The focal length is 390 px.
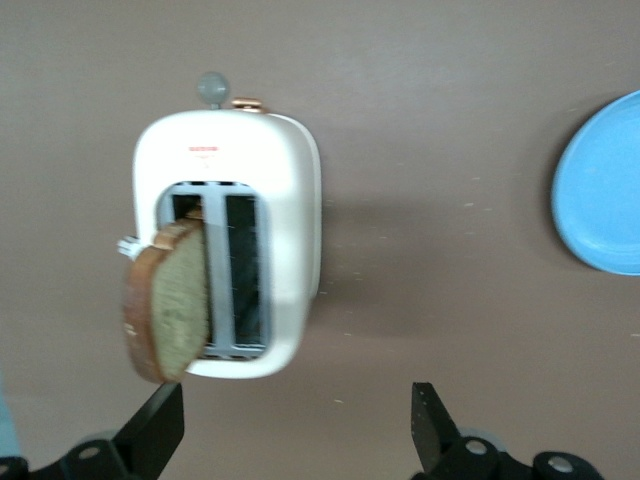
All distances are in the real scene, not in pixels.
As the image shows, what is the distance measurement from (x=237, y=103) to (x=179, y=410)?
0.308 meters

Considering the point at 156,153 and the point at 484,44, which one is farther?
the point at 484,44

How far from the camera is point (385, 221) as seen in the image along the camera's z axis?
0.449 metres

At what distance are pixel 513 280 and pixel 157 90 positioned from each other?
46.2 cm

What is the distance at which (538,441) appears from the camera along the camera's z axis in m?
0.518

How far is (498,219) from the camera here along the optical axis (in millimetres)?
441

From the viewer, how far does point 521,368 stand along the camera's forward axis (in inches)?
19.27

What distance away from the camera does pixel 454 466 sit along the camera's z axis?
9.6 cm

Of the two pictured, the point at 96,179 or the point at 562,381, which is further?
the point at 562,381

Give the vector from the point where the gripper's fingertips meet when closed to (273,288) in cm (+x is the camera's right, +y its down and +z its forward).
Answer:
(-2.8, -2.8, 13.9)

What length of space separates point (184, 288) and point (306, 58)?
0.275m

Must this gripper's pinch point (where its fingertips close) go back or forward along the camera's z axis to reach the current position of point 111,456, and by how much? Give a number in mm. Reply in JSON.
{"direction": "back", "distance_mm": 63}

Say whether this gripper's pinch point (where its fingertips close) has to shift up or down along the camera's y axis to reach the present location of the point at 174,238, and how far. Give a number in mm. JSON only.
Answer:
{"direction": "up", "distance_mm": 66}

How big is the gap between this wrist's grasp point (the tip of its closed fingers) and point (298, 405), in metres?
0.393

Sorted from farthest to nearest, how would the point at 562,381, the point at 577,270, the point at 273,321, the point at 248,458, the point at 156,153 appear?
the point at 248,458, the point at 562,381, the point at 577,270, the point at 273,321, the point at 156,153

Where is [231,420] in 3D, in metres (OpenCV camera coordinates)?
(-0.128, 0.245, 0.537)

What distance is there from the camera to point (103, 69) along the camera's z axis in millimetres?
421

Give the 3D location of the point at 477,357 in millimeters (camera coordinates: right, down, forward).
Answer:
(196, 143, 489)

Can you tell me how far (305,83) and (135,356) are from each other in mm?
313

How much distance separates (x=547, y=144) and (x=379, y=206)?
192mm

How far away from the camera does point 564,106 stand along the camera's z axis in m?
0.405

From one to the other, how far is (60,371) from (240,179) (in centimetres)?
45.1

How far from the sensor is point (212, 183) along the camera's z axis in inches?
11.31

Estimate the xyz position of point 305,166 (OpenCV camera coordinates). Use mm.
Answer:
(-15, -64, 321)

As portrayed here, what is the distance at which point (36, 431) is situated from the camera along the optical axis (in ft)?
1.852

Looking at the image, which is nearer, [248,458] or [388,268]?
[388,268]

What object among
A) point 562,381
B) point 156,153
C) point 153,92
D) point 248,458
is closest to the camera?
point 156,153
